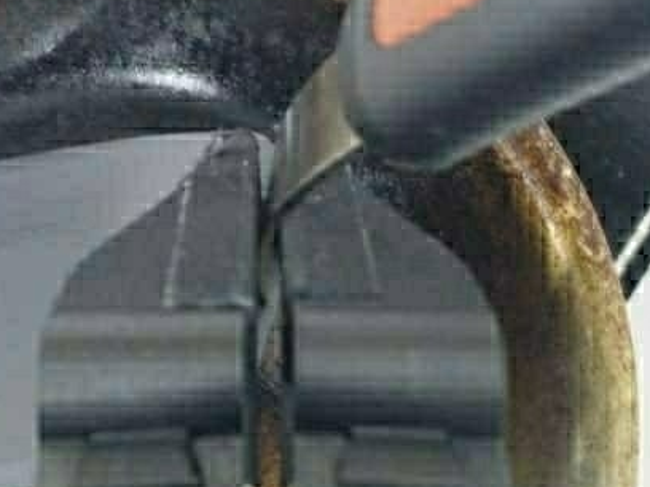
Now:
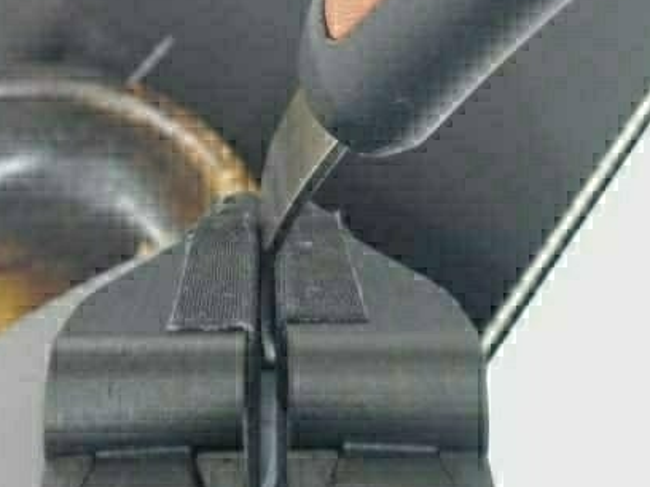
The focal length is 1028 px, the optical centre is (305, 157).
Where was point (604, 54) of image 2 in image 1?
out of view
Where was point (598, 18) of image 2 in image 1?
out of view
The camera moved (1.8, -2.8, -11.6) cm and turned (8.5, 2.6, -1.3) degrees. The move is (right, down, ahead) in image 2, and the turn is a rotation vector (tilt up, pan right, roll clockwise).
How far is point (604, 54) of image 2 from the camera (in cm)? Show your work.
In image 1: out of view, so can't triangulate
Depth by eye ≈ 38.3 cm
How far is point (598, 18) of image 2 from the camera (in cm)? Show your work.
In image 1: out of view, so can't triangulate
Depth by eye ≈ 39.1 cm
